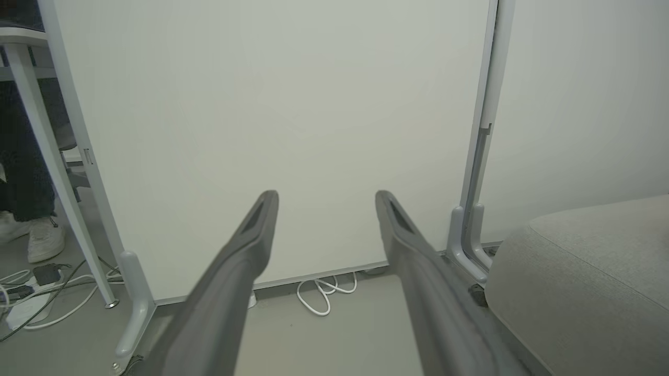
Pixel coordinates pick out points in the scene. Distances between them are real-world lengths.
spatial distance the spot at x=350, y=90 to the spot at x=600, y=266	0.586m.
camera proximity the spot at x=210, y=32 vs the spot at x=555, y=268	The spot at x=555, y=268.
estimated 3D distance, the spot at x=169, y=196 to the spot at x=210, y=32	0.389m.
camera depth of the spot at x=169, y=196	0.615m.
